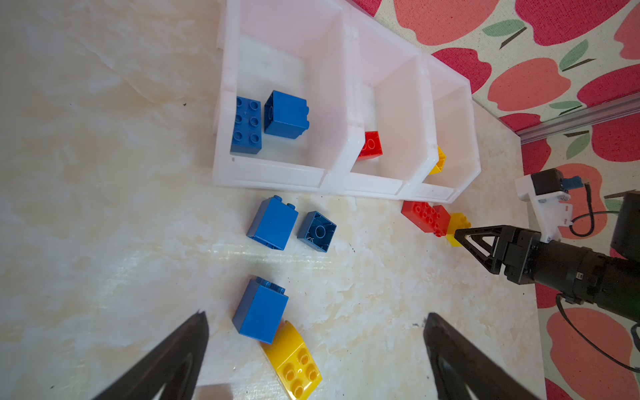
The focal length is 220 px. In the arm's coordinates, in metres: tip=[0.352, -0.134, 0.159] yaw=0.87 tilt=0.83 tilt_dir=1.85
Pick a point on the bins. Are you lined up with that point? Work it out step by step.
Bins: at (352, 69)
Spot straight below the gripper: (239, 278)
Error right in the image ≈ 0.079 m
Error up in the image ≈ 0.188 m
Image right, in the arm's axes = (cos(yaw), sin(yaw)) = (cos(0.87), sin(0.87)) = (0.645, 0.764)
Image up, in the arm's axes = (-sin(yaw), cos(yaw)) = (-0.764, 0.645)
Move = error right × image right + error up × image up = 0.079 × (0.645, 0.764) + 0.188 × (-0.764, 0.645) = (-0.093, 0.182) m
New position = tip + move = (0.352, -0.134) + (-0.093, 0.182) = (0.259, 0.048) m
Length of the move = √((-0.093)² + 0.182²) = 0.204 m
Lined up (within 0.02 m)? 0.204 ≥ 0.02, so no
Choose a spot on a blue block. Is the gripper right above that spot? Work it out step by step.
Blue block: at (260, 312)
Spot straight below the gripper: (239, 278)
Error right in the image ≈ 0.012 m
Error up in the image ≈ -0.023 m
Image right, in the arm's axes = (cos(yaw), sin(yaw)) = (cos(0.87), sin(0.87)) = (0.645, 0.764)
Image up, in the arm's axes = (-sin(yaw), cos(yaw)) = (-0.764, 0.645)
Move = error right × image right + error up × image up = 0.012 × (0.645, 0.764) + (-0.023) × (-0.764, 0.645) = (0.025, -0.006) m
New position = tip + move = (0.352, -0.134) + (0.025, -0.006) = (0.377, -0.140) m
Length of the move = √(0.025² + (-0.006)²) = 0.026 m
Lined up (within 0.02 m)? 0.026 ≥ 0.02, so no
